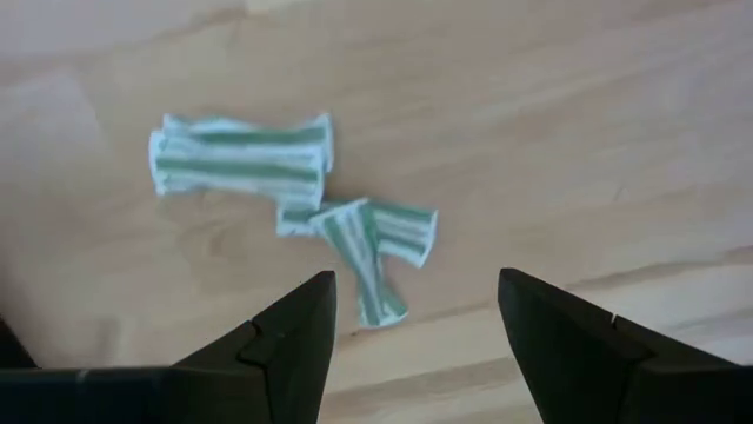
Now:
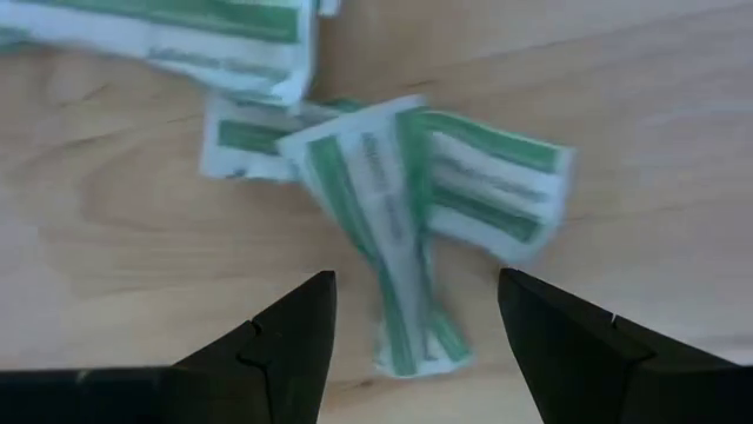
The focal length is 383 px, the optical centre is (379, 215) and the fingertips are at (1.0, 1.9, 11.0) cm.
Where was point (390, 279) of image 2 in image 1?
[362, 276]
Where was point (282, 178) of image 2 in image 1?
[311, 233]
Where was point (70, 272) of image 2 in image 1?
[200, 283]
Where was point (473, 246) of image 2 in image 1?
[399, 258]
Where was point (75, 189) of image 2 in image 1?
[210, 242]
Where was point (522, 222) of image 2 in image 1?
[419, 245]
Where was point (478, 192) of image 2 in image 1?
[397, 234]
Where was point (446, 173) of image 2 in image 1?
[382, 227]
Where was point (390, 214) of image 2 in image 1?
[360, 246]
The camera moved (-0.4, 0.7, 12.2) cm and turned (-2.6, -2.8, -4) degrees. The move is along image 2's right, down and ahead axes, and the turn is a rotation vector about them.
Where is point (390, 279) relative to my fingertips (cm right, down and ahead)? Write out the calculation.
Same point in image 1: (362, 276)
Lens distortion: small, but the parallax is too slight for a reliable depth
Depth ≈ 10.2 cm
Right of the camera = (x − centre x) × depth ÷ focal length = (390 − 379) × 10.2 ÷ 383 = 0.3 cm
Down from the camera = (y − centre y) × depth ÷ focal length = (279 − 215) × 10.2 ÷ 383 = 1.7 cm
From the fingertips = (right, down, depth) − fingertips = (0.3, 1.7, 10.2) − (1.0, 1.9, 11.0) = (-0.7, -0.2, -0.8) cm
If I closed now, would that point be between the fingertips? yes
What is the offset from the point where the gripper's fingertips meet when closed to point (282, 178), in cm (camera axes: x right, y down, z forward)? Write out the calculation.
Same point in image 1: (311, 233)
Lens distortion: small
Corrected for the turn = (311, 233) rotated by (2.6, 2.8, 4) degrees = (330, 211)
Disparity in x = 330 − 282 = 48 px
Pixels from centre = 330 − 379 = -49 px
Depth = (focal length × move right − pixels from centre × move ahead) ÷ disparity = (383 × (-0.4) − (-49) × 12.2) ÷ 48 = (-153.2 − (-597.8)) ÷ 48 = 444.6 ÷ 48 = 9.3 cm
Right of the camera = (x − centre x) × depth ÷ focal length = (282 − 379) × 9.3 ÷ 383 = -2.4 cm
Down from the camera = (y − centre y) × depth ÷ focal length = (178 − 215) × 9.3 ÷ 383 = -0.9 cm
From the fingertips = (right, down, depth) − fingertips = (-2.4, -0.9, 9.3) − (1.0, 1.9, 11.0) = (-3.4, -2.8, -1.7) cm
If I closed now, would that point be between the fingertips? no
